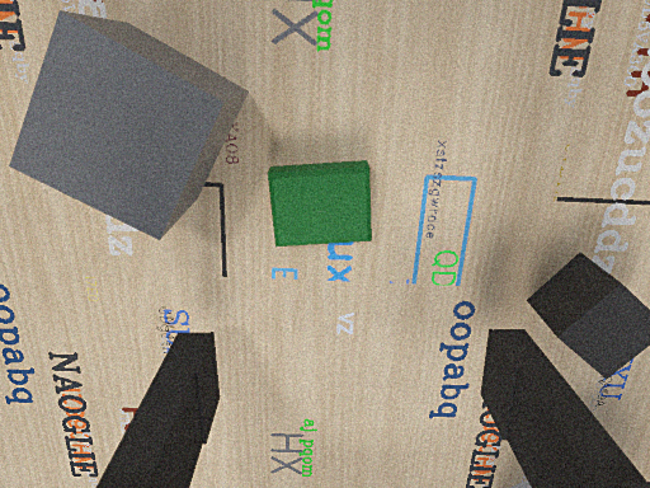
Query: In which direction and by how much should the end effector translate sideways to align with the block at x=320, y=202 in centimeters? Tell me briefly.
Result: Just about 0.9 centimeters left.
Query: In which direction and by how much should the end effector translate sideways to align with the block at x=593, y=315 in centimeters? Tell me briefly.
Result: Just about 6.9 centimeters right.
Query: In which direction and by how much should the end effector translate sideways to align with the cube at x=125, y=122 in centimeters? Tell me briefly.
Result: Just about 5.2 centimeters left.
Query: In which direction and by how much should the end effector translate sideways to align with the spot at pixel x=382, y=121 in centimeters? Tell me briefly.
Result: Just about 0.9 centimeters right.
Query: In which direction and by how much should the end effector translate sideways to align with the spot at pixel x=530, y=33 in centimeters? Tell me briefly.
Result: Just about 4.9 centimeters right.
